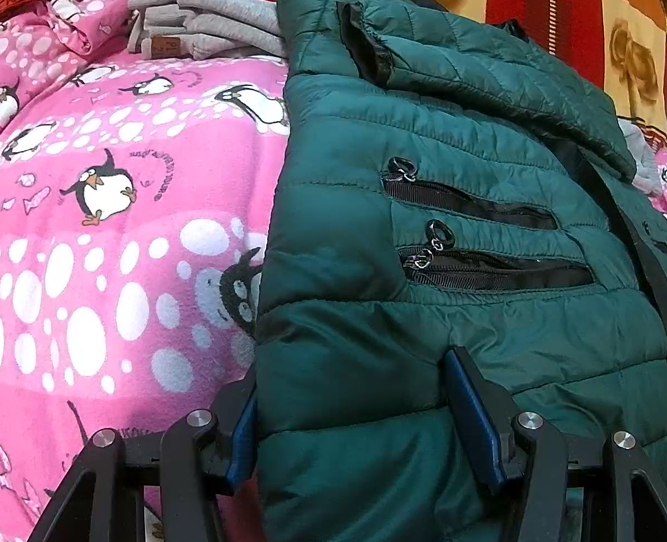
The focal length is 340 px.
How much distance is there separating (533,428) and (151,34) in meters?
0.426

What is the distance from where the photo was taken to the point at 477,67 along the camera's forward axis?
21.6cm

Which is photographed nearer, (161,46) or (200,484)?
(200,484)

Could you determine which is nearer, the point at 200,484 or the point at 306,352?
the point at 200,484

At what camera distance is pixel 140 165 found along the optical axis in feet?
0.513

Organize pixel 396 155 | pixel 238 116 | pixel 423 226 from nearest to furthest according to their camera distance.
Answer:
pixel 423 226
pixel 396 155
pixel 238 116

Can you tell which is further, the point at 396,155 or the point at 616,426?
the point at 396,155

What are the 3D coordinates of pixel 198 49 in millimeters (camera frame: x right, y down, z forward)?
(-144, -226, 279)

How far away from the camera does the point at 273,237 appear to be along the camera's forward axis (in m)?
0.118

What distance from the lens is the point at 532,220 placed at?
0.155 meters

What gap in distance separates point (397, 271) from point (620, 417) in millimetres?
116

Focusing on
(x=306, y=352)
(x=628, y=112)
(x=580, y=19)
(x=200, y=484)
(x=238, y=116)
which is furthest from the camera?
(x=628, y=112)

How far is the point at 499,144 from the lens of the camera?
19.4 cm

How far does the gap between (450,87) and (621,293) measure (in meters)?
0.174

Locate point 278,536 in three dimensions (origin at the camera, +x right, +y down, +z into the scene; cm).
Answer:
(-1.6, 6.8, 6.8)

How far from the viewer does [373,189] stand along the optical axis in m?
0.138

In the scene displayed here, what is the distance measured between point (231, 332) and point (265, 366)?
2.8 cm

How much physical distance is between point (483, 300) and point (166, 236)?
0.411 ft

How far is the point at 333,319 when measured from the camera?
0.099 meters

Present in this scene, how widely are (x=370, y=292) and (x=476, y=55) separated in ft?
0.851

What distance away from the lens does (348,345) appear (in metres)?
0.097

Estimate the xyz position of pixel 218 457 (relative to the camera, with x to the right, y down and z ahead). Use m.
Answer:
(-0.028, 0.044, 0.070)

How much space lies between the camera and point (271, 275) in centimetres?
11.0
